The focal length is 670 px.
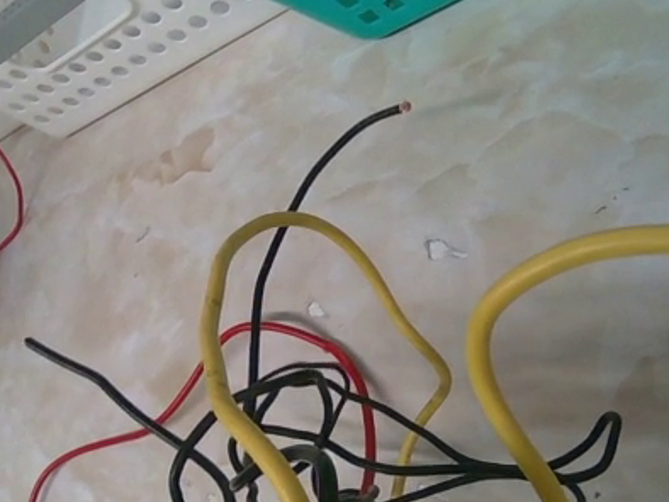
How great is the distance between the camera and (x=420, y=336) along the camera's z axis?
21.3cm

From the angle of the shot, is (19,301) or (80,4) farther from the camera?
(19,301)

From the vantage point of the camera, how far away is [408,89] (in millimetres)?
257

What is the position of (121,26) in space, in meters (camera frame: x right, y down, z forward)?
(-0.100, -0.105, 0.321)

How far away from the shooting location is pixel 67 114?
0.390m

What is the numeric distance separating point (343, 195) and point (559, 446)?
123 mm

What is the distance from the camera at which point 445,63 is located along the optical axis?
0.250 metres

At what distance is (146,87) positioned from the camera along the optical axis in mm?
369

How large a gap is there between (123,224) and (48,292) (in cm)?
6.6

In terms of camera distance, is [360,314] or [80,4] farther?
[80,4]

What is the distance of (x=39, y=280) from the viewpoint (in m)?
0.380

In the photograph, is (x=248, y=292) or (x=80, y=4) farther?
(x=80, y=4)

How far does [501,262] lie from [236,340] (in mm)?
111

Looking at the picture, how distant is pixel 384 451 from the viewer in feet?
0.673

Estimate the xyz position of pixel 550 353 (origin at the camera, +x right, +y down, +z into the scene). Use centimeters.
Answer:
(6.0, 2.9, 18.6)

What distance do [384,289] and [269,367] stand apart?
5.6cm

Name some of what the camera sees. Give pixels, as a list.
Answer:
- yellow strand (219, 394)

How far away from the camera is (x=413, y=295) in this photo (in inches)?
8.70
